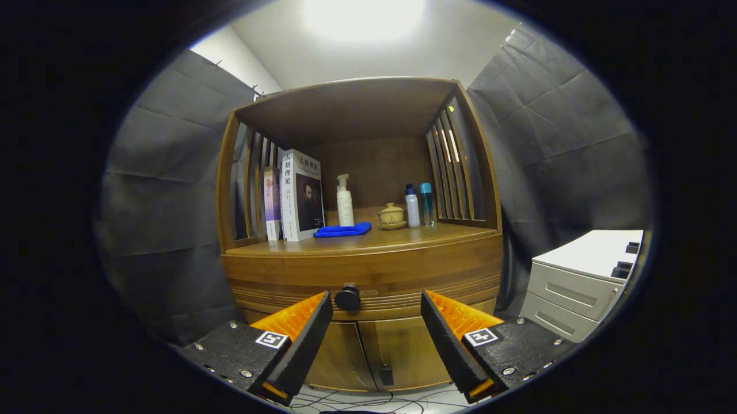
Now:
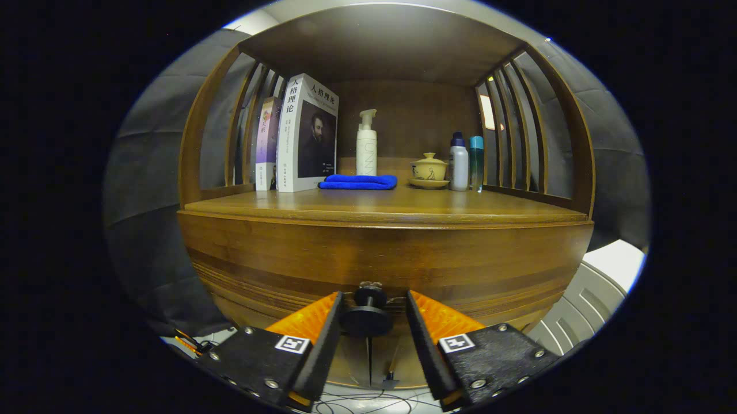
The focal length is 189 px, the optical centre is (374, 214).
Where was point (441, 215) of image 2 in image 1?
moved
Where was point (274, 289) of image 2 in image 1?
hidden
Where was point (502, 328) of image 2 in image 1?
on the gripper
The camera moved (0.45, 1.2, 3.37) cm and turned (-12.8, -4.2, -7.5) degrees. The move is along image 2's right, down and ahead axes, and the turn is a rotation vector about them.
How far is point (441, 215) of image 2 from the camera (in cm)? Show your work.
Same point in image 1: it moved, so can't triangulate
Depth by eye ≈ 14.0 cm
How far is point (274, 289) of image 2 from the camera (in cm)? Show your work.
Same point in image 1: hidden, so can't triangulate
Depth by eye ≈ 15.6 cm
